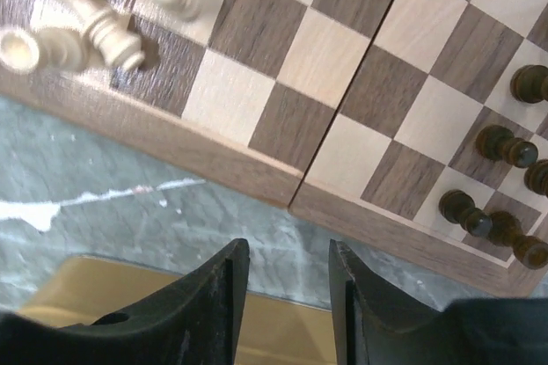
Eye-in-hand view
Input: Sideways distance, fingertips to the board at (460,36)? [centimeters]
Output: right 7.0 centimeters
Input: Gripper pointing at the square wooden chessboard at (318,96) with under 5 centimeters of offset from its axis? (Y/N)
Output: Y
